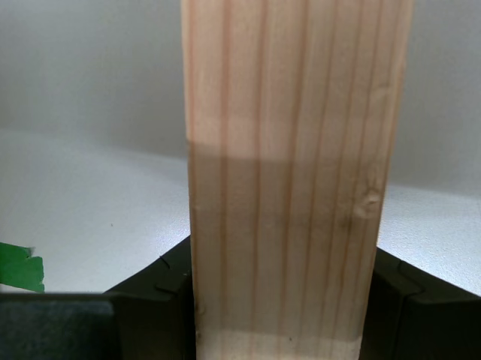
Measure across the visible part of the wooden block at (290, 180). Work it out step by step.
Real size ≈ 4.1 cm
Edge pixels: (189, 180), (385, 180)
Size in the image = 385 − 189 = 196 px
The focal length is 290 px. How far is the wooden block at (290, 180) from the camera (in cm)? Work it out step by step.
Distance from the camera = focal length × real size ÷ size in the image = 290 × 4.1 ÷ 196 = 6.1 cm
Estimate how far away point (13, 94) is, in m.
0.131
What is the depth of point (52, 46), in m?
0.122
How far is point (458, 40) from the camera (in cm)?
9.9
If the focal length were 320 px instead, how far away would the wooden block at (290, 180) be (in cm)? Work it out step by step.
Distance from the camera = focal length × real size ÷ size in the image = 320 × 4.1 ÷ 196 = 6.7 cm
